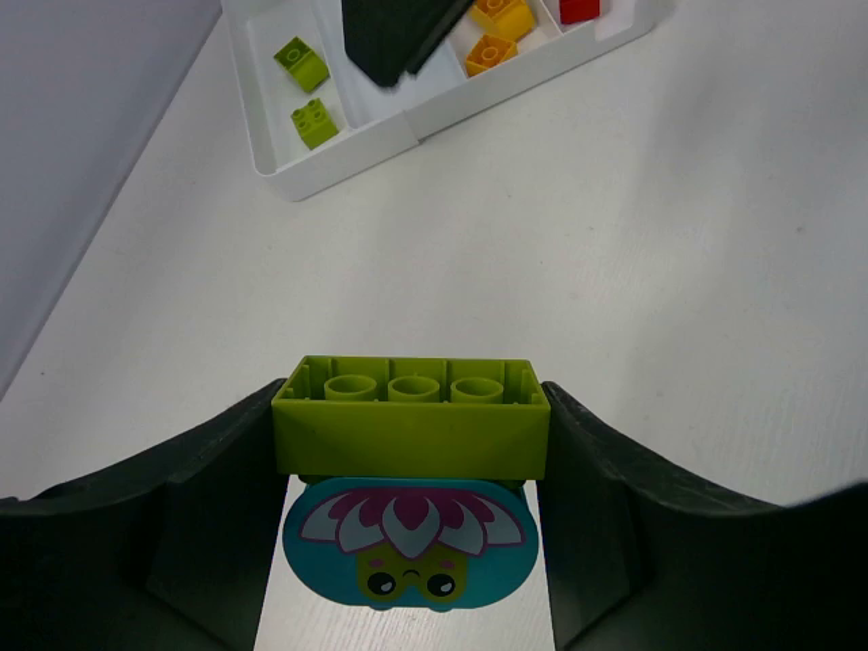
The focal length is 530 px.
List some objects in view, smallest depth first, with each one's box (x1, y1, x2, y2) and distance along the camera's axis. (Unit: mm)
1. white plastic tray: [222, 0, 656, 201], 417 mm
2. orange toy brick: [465, 34, 517, 77], 428 mm

